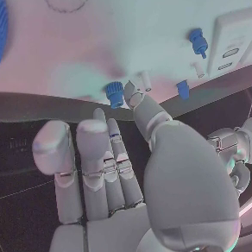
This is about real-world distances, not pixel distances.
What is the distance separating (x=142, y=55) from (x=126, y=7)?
0.050 metres

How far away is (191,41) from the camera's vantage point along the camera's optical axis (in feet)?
0.287

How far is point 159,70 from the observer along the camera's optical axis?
0.138 meters

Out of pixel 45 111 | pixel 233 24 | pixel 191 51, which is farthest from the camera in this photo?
pixel 45 111

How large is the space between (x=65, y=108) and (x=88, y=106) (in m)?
0.036

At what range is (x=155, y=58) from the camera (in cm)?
11.5

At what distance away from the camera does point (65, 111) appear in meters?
0.167

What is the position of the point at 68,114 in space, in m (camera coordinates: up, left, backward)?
(0.016, 0.093, -0.179)

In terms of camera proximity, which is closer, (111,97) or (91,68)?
(91,68)

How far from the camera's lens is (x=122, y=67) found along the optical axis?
117mm

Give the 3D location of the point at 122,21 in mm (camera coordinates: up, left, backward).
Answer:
(56, 4, -68)

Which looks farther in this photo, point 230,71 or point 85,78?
point 230,71

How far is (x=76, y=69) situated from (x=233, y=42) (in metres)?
0.165

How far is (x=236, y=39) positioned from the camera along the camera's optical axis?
75 mm

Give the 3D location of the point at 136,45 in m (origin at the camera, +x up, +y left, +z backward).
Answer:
(0.056, -0.007, -0.092)

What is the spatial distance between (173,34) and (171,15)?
2.0 centimetres

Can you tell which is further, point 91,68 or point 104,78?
point 104,78

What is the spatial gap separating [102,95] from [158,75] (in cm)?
7.9

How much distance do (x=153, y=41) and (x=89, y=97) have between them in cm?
10.0

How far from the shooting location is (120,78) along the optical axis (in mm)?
136

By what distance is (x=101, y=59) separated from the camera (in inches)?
3.87

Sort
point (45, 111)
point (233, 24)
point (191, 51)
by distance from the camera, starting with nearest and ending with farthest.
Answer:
point (233, 24), point (191, 51), point (45, 111)

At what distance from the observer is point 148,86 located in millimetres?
132
